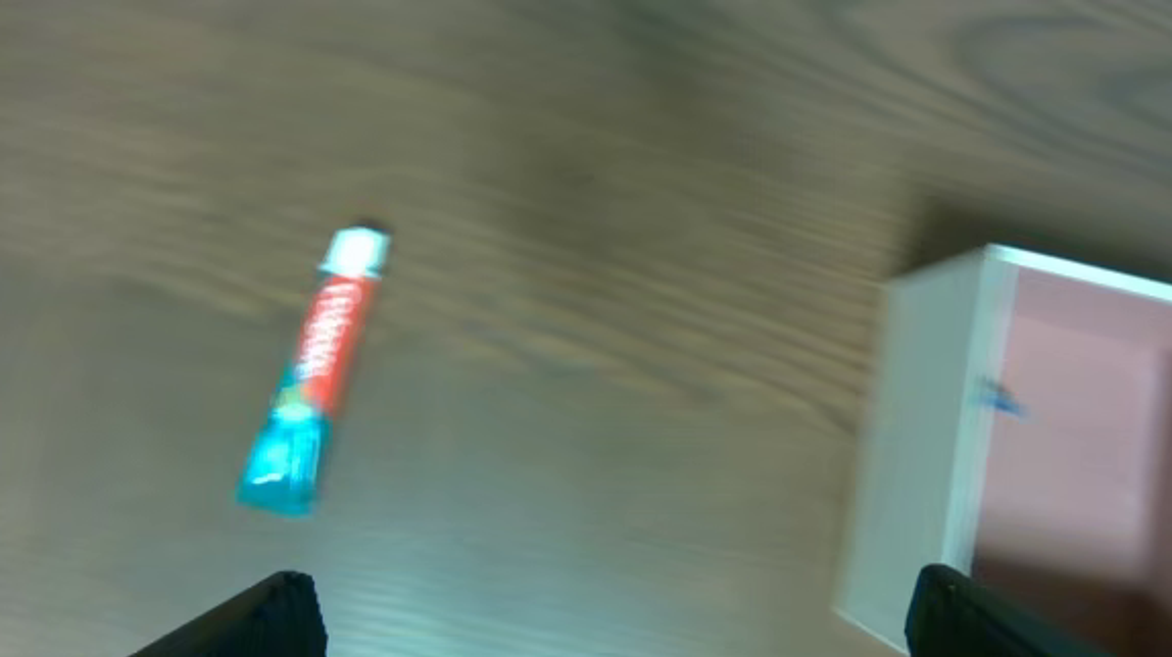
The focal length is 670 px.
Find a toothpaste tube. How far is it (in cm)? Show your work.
Pixel: (278, 486)
Edges: (272, 509), (360, 225)
Span in pixels = √((360 − 272)² + (509 − 225)²) = 297 px
True span ≈ 15.1 cm
Depth = focal length × true span / span in pixels = 670 × 15.1 / 297 = 34.1 cm
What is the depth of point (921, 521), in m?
0.30
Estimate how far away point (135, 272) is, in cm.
33.2
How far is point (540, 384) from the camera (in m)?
0.36
